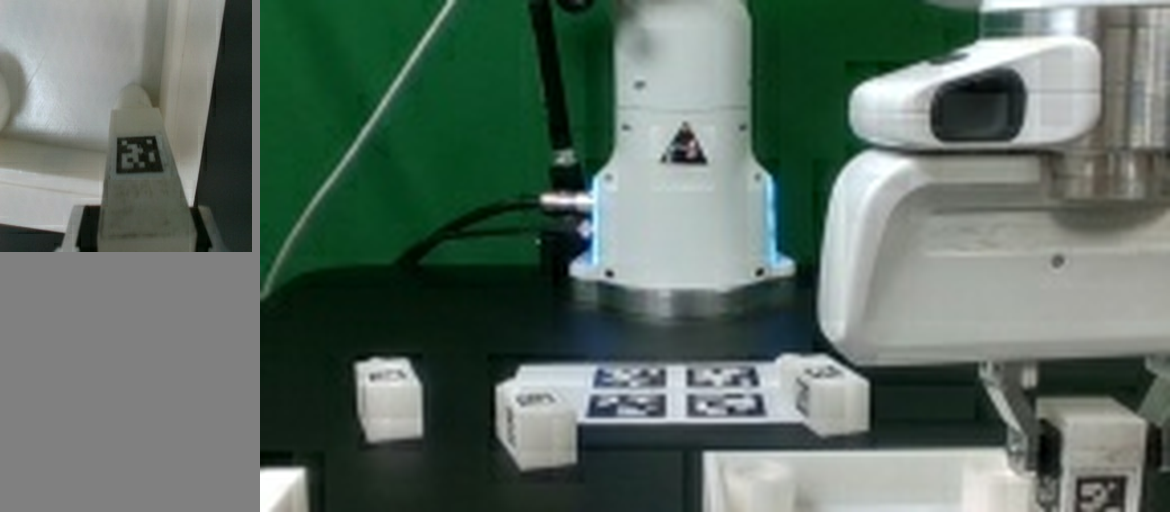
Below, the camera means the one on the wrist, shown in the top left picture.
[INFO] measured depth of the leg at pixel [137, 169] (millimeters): 72
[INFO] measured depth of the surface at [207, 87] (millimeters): 113
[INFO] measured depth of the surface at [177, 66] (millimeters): 111
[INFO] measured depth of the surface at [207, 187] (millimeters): 162
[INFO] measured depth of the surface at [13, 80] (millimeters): 135
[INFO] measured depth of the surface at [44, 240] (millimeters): 168
